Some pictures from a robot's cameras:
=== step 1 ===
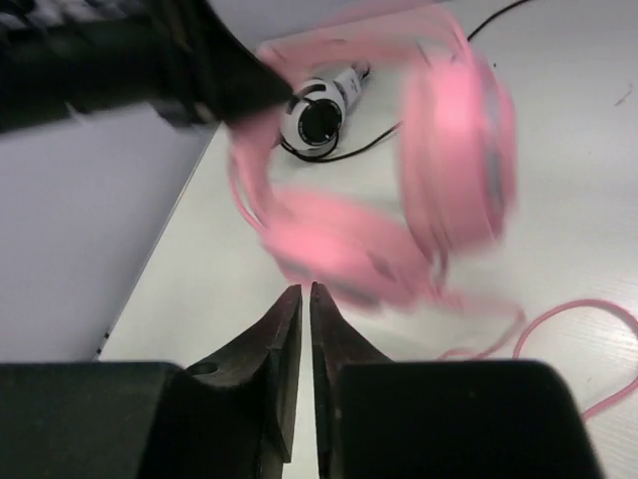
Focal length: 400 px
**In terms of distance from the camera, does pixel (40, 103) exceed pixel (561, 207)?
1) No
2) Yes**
1

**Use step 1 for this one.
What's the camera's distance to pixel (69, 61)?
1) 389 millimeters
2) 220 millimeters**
2

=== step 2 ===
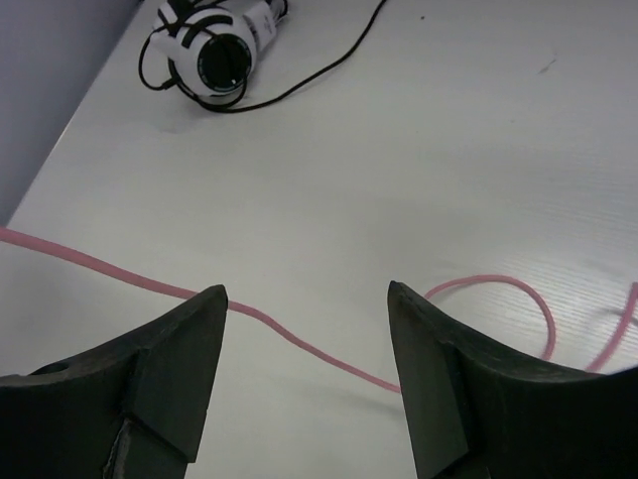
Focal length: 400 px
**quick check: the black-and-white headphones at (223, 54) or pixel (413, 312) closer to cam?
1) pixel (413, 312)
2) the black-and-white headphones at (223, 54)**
1

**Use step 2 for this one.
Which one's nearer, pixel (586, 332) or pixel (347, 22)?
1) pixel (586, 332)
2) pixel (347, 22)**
1

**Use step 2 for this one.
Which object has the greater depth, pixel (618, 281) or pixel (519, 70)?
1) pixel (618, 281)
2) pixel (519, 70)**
2

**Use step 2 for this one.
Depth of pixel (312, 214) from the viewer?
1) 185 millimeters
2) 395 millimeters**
2

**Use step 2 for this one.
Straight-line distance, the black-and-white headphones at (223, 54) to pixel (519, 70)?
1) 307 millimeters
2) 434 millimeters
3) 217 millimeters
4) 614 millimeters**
1

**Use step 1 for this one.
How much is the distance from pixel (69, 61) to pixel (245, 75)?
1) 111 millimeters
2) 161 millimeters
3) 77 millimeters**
1

